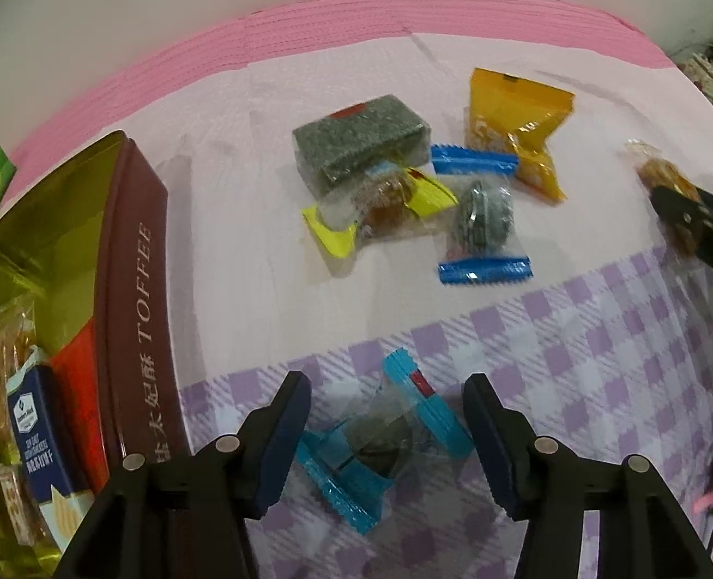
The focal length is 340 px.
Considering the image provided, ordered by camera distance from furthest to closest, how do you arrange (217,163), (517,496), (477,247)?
1. (217,163)
2. (477,247)
3. (517,496)

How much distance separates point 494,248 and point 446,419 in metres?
0.071

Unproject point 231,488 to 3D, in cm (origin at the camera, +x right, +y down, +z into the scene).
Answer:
(-3.0, 4.6, 6.5)

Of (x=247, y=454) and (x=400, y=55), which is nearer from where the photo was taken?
(x=247, y=454)

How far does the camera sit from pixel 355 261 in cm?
14.2

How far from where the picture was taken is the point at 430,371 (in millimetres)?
122

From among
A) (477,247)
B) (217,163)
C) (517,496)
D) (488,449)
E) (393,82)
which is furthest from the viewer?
(393,82)

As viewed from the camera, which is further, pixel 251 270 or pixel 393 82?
pixel 393 82

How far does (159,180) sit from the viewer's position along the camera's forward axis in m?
0.160

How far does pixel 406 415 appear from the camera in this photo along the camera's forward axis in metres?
0.107

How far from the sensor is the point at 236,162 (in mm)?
173

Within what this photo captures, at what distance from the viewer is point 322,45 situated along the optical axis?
0.227 m

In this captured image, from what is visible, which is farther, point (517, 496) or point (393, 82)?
point (393, 82)

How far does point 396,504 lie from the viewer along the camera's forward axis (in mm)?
102

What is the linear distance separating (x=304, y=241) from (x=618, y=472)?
0.477ft

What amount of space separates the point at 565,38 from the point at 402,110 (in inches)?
11.96

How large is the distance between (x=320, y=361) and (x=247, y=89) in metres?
0.203

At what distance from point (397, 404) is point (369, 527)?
0.150ft

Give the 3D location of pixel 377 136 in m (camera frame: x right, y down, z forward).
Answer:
(0.008, -0.069, 0.139)

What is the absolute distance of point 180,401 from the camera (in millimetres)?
123

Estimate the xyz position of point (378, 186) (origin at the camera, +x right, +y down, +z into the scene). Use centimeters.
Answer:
(0.9, -4.2, 13.2)

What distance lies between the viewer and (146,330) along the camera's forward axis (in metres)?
0.117

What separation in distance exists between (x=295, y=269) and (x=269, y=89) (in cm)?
15.0
